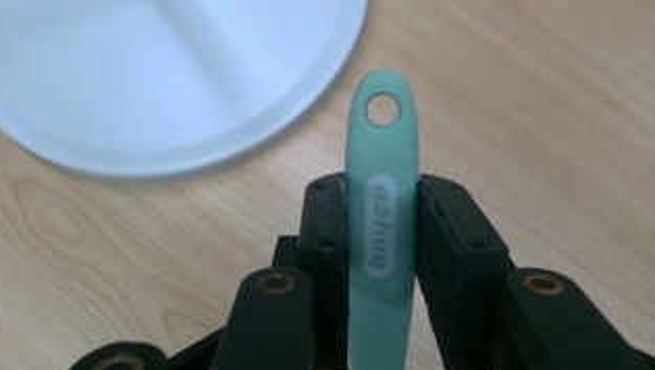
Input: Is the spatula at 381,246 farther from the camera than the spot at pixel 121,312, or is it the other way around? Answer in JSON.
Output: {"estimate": "spot at pixel 121,312"}
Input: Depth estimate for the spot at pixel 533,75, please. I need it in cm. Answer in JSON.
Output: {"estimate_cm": 21.7}
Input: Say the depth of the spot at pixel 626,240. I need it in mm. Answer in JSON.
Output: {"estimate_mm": 192}
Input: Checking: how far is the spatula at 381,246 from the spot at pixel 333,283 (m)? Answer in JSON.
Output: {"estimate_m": 0.025}
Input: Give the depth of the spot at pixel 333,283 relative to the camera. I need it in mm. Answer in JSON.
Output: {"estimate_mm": 77}
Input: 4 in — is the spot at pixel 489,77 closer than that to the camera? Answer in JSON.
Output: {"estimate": false}
